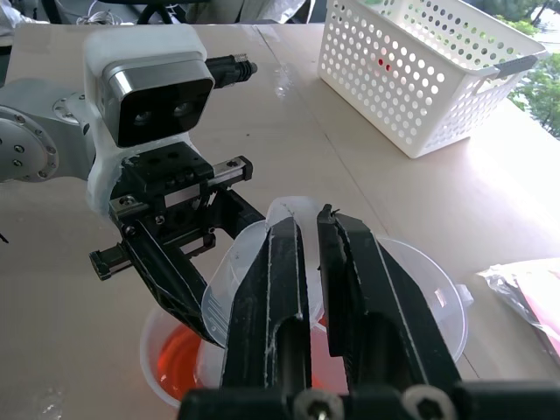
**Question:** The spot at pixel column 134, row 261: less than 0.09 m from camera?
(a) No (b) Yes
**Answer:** a

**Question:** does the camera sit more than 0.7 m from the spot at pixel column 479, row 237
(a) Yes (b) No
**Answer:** b

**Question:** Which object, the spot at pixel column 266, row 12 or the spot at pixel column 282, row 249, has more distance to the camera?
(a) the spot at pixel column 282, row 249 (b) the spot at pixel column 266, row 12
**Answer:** b

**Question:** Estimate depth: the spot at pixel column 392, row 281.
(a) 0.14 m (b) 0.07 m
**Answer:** b

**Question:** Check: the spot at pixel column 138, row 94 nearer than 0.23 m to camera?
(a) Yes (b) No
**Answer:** a

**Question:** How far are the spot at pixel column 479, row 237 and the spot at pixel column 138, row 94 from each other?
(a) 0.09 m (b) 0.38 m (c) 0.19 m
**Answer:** b

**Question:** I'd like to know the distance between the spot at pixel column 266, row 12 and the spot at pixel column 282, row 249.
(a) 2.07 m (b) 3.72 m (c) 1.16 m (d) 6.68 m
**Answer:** c

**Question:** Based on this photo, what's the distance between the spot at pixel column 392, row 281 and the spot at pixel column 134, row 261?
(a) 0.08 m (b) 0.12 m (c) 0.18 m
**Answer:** b

